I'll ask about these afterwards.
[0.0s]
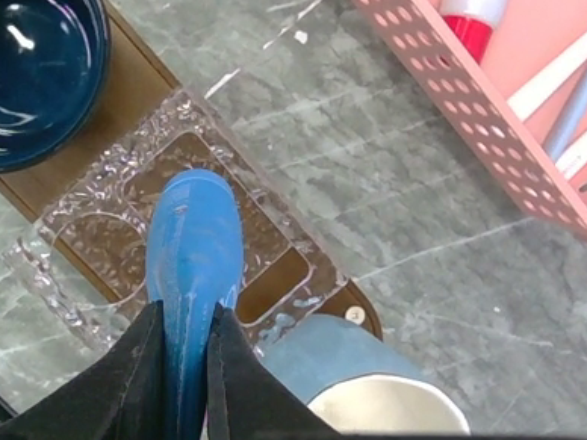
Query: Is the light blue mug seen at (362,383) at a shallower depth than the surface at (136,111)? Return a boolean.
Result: True
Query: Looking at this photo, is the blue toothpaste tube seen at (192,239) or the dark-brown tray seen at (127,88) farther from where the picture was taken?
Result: The dark-brown tray
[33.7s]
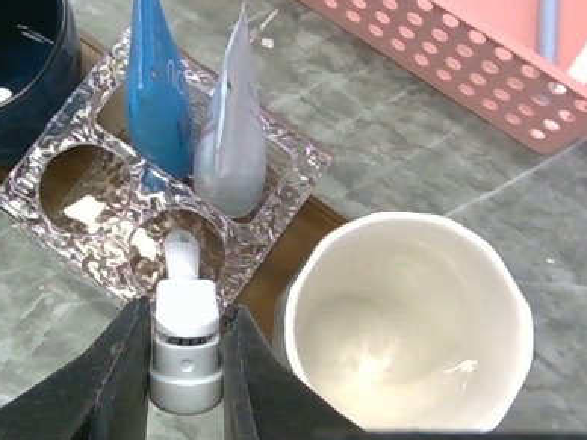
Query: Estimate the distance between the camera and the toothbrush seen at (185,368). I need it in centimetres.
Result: 13 cm
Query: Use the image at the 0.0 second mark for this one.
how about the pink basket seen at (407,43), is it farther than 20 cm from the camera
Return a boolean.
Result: True
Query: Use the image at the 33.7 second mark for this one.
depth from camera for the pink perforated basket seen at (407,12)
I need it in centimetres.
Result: 34 cm
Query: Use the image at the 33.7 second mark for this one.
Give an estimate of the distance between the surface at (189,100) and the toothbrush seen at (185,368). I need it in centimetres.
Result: 15 cm
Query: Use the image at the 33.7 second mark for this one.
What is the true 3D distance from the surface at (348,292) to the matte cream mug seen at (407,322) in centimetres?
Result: 3 cm
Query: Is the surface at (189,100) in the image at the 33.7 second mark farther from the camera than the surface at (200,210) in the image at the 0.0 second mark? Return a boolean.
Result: True
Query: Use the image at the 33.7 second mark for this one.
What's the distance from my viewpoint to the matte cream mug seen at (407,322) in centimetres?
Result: 30 cm
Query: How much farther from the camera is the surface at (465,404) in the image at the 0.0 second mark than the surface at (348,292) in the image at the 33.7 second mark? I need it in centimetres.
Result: 11 cm
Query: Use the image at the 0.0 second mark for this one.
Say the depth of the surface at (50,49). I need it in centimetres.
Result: 29 cm
